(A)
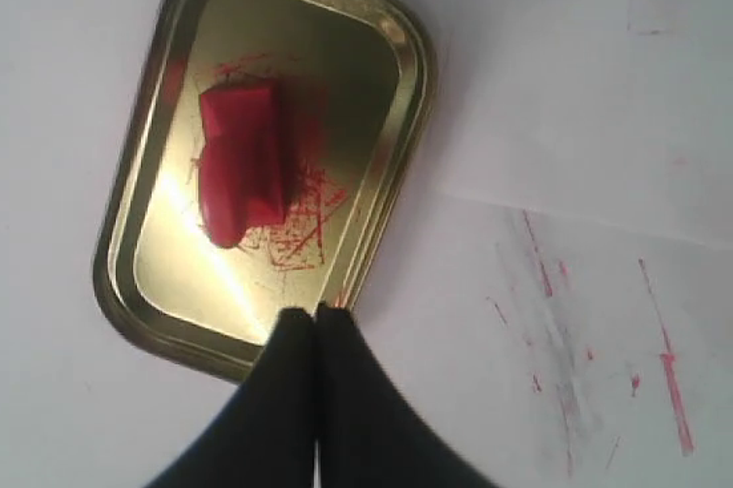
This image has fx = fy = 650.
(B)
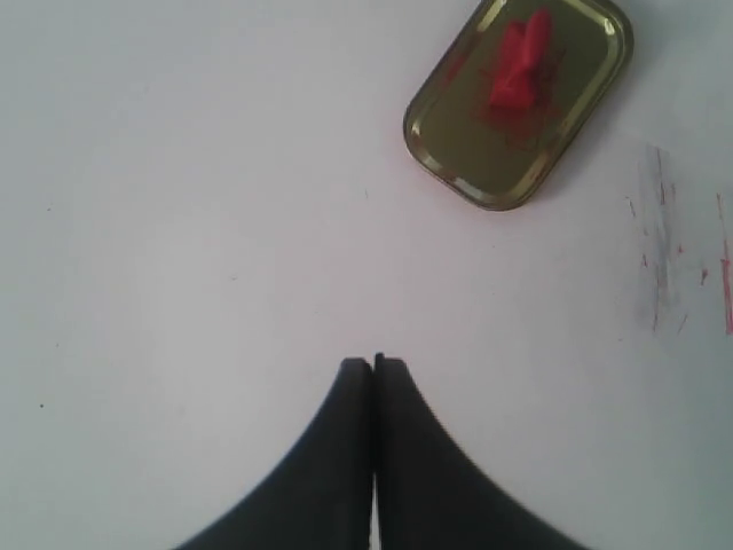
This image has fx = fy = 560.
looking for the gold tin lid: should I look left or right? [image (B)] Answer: right
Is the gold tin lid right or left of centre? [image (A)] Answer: left
